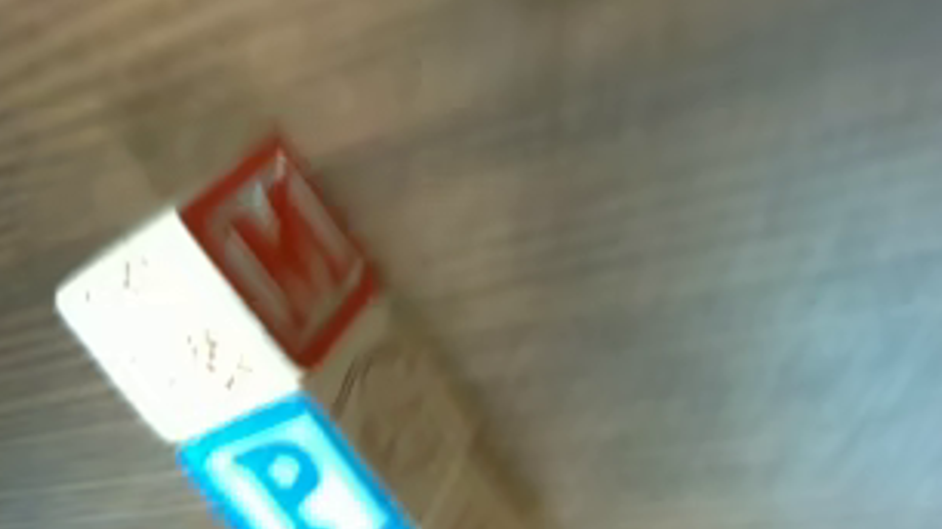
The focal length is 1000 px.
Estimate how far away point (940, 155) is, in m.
0.12
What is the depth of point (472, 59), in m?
0.14
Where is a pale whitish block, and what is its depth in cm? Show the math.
Pixel: (170, 333)
Edges: (108, 251), (237, 416)
Apparent size = √((237 − 108)² + (416 − 251)²) = 209 px
Actual size ≈ 3.0 cm
Distance from the camera = focal length × actual size / apparent size = 1000 × 3.0 / 209 = 14.4 cm
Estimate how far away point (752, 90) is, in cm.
12.7
